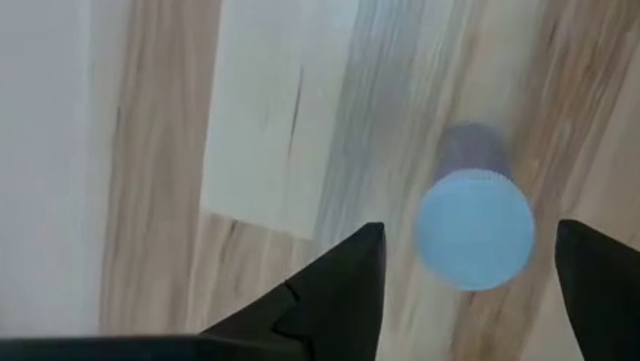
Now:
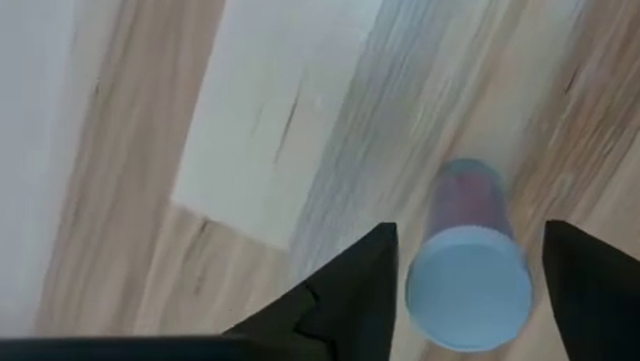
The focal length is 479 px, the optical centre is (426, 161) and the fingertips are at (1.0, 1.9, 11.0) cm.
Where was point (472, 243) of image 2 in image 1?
[475, 183]
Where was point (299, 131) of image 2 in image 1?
[305, 123]
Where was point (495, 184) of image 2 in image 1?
[496, 143]
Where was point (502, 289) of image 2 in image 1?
[505, 225]
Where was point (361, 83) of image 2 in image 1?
[355, 65]
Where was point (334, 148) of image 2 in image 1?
[340, 133]
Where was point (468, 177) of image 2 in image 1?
[470, 140]
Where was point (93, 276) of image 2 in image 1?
[141, 285]
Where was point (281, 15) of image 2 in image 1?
[273, 15]
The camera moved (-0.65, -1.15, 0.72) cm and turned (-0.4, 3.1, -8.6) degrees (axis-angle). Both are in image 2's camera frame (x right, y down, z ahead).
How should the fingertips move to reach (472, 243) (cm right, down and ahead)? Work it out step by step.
Same point in image 1: (475, 183)
Lens distortion: small
Corrected for the turn = (475, 183) rotated by (0.4, -3.1, 8.6) degrees = (445, 185)
Shift in y = 185 - 243 = -58 px
Pixels from centre = 185 - 161 = 24 px
Depth = (focal length * move down - pixels from centre * move ahead) / shift = (479 * (-1.15) - 24 * 0.72) / (-58) = (-550.85 - 17.28) / (-58) = -568.13 / (-58) = 9.8 cm
Right of the camera = (x - centre x) * depth / focal length = (472 - 426) * 9.8 / 479 = 0.9 cm
Down from the camera = (y - centre y) * depth / focal length = (243 - 161) * 9.8 / 479 = 1.7 cm
Offset = (right, down, depth) - fingertips = (0.9, 1.7, 9.8) - (1.0, 1.9, 11.0) = (-0.1, -0.2, -1.2) cm
Is that point where the fingertips would close? yes
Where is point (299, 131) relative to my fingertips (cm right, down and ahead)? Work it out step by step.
Same point in image 1: (305, 123)
Lens distortion: small
Corrected for the turn = (305, 123) rotated by (0.4, -3.1, 8.6) degrees = (284, 99)
Shift in y = 99 - 131 = -32 px
Pixels from centre = 99 - 161 = -62 px
Depth = (focal length * move down - pixels from centre * move ahead) / shift = (479 * (-1.15) - (-62) * 0.72) / (-32) = (-550.85 - (-44.64)) / (-32) = -506.21 / (-32) = 15.8 cm
Right of the camera = (x - centre x) * depth / focal length = (299 - 426) * 15.8 / 479 = -4.2 cm
Down from the camera = (y - centre y) * depth / focal length = (131 - 161) * 15.8 / 479 = -1.0 cm
Offset = (right, down, depth) - fingertips = (-4.2, -1.0, 15.8) - (1.0, 1.9, 11.0) = (-5.2, -2.9, 4.8) cm
Is that point where the fingertips would close? no
